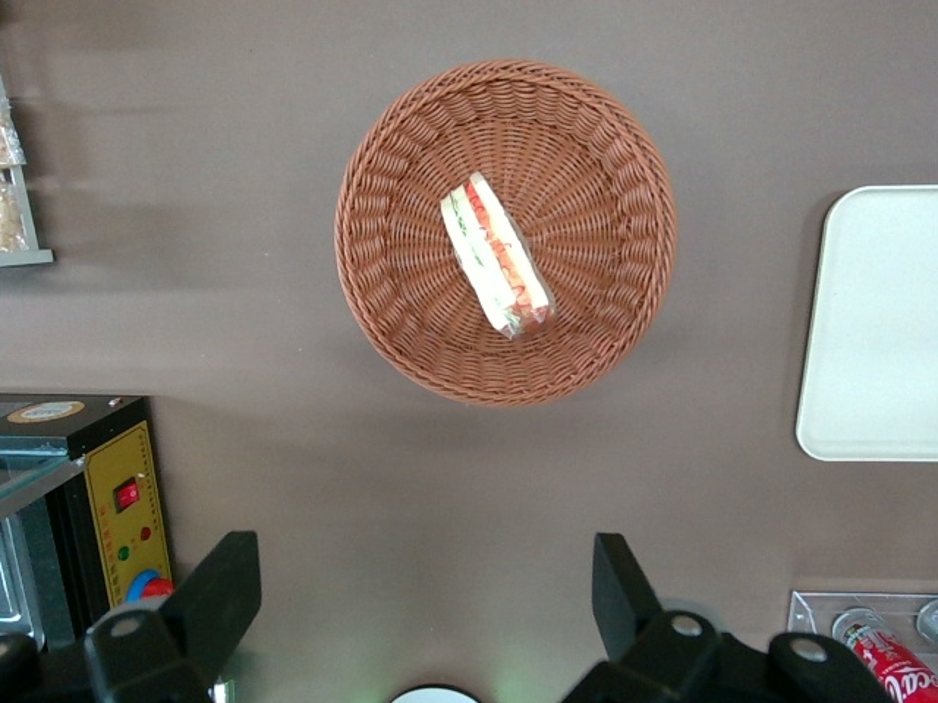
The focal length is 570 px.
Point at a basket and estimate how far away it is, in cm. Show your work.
Position in the image: (572, 164)
Opposite edges: (505, 60), (505, 404)
Apparent size = 404 - 60 = 344 px
Real size: about 29.0 cm
Depth = focal length * real size / apparent size = 570 * 29.0 / 344 = 48.1 cm
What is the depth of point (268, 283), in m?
0.57
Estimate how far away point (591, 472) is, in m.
0.60
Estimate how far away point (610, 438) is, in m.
0.59
